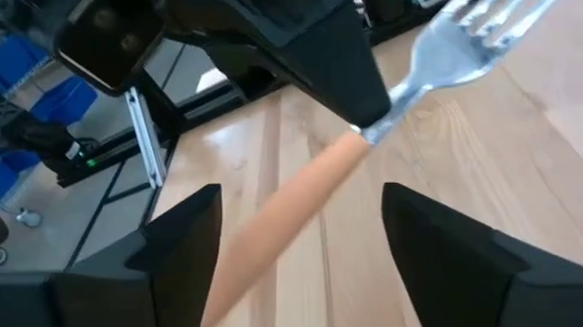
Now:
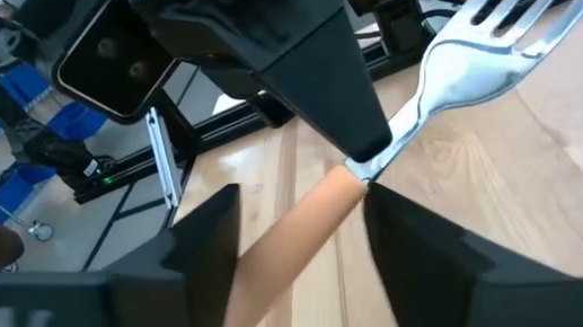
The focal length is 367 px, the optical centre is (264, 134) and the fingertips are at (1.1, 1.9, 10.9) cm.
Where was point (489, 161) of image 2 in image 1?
[470, 129]
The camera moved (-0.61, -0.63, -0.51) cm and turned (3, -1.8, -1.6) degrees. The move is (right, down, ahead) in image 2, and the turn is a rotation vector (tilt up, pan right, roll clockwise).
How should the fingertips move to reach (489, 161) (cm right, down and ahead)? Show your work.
Match in image 1: (470, 129)
Lens distortion: small
Without the rotation = (470, 129) rotated by (-3, 1.8, 1.6) degrees = (485, 154)
Parallax in y = 154 - 161 = -7 px, too small to triangulate
Depth: about 29.4 cm
Right of the camera: about 18.2 cm
Down from the camera: about 2.2 cm
From the fingertips = (right, down, depth) - fingertips = (18.2, 2.2, 29.4) - (1.1, 1.9, 10.9) = (17.1, 0.3, 18.5) cm
Would the fingertips close on that exact spot? no
